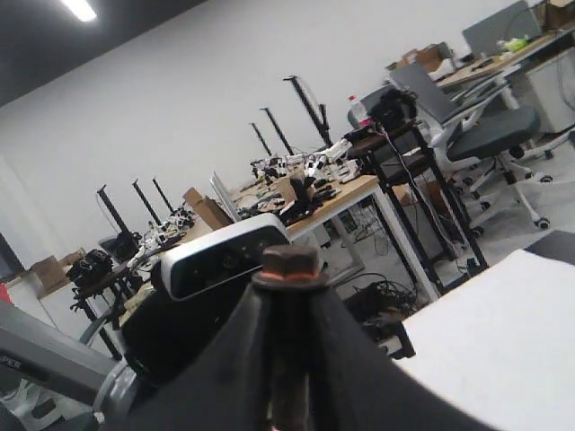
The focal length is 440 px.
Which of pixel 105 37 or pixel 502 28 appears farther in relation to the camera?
pixel 105 37

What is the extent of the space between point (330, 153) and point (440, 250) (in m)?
0.90

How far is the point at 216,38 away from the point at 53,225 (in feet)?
8.33

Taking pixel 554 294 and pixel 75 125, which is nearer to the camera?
pixel 554 294

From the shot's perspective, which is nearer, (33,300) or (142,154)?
(33,300)

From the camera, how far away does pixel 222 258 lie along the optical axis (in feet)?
0.82

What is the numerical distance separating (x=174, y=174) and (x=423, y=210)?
2.89 m

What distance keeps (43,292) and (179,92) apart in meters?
2.23

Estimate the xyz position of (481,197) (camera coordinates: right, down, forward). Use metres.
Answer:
(1.282, 0.014, 2.947)

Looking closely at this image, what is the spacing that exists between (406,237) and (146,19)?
12.048 ft

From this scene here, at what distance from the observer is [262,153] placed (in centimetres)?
454.1

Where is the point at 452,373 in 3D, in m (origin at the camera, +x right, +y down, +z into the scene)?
(0.208, 0.226, 0.563)

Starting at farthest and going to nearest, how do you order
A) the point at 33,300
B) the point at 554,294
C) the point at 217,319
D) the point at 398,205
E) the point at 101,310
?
the point at 33,300, the point at 101,310, the point at 398,205, the point at 554,294, the point at 217,319

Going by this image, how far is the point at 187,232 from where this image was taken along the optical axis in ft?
10.74

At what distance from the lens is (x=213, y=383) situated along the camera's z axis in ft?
0.24

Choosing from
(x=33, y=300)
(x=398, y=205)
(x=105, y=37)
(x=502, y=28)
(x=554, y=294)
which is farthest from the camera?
(x=105, y=37)

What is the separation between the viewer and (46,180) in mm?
4508

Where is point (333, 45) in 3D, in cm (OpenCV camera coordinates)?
(45.7, -150.6, 444.6)

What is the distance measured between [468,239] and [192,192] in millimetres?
1428

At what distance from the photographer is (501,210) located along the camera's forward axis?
2676 mm

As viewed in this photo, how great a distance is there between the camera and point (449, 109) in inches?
100.17

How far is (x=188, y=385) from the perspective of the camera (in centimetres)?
7.2

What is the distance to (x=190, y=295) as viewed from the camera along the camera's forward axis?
250mm
